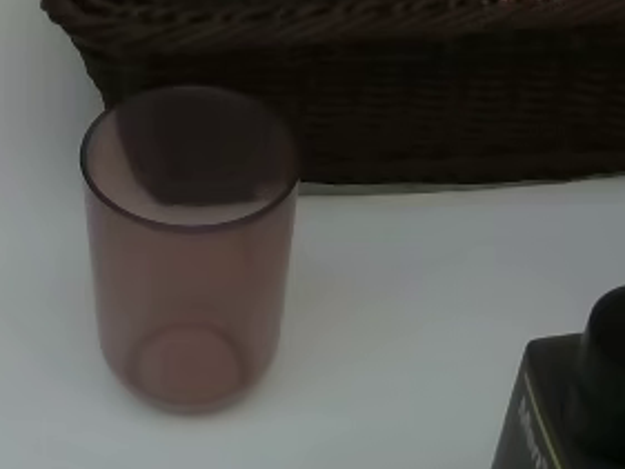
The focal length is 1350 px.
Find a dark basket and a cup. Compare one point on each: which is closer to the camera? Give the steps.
Dark basket: pixel (432, 85), depth ≈ 49.5 cm
Cup: pixel (190, 245), depth ≈ 40.2 cm
Depths: 40.2 < 49.5
Answer: cup
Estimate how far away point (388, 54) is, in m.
0.476
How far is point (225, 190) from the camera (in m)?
0.438
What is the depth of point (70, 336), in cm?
49.4
